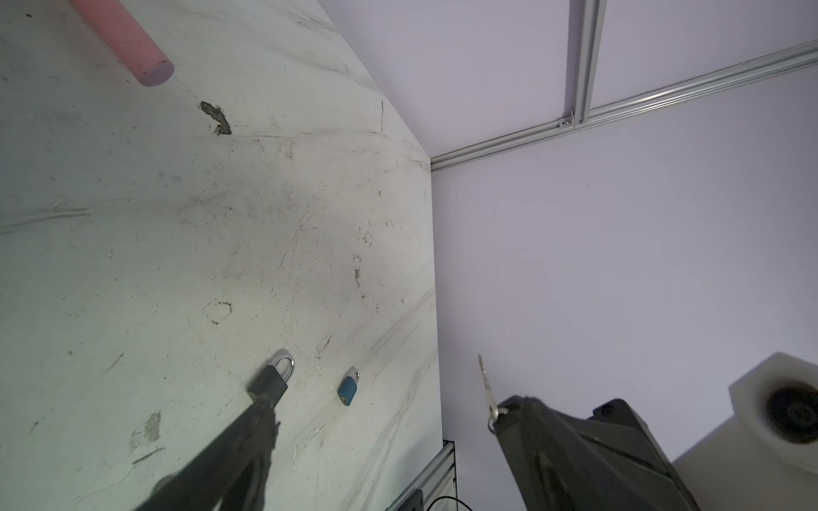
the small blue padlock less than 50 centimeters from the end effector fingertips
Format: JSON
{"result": true}

